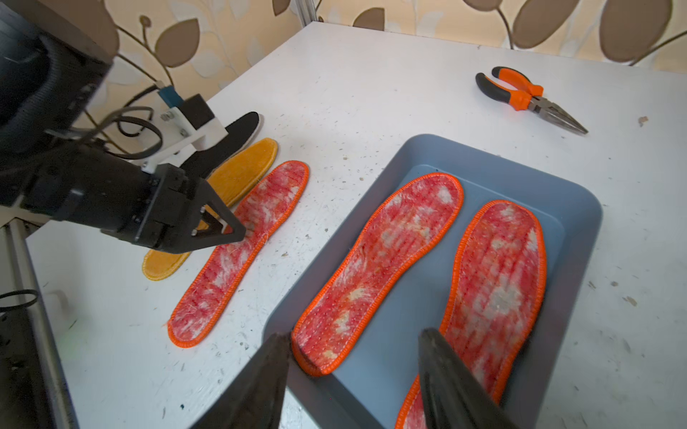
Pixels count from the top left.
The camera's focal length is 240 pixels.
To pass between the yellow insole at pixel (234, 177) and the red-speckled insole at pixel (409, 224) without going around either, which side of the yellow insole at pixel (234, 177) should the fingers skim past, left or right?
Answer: right
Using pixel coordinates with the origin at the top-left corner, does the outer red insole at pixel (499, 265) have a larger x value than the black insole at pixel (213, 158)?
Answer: yes
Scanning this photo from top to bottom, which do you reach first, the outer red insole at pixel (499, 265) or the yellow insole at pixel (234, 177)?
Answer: the yellow insole
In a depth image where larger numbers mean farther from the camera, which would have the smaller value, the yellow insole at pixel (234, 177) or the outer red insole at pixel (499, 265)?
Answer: the outer red insole
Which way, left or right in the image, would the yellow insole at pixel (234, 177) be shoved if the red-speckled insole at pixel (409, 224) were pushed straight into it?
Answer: left
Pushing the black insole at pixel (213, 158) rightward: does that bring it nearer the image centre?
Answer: yes
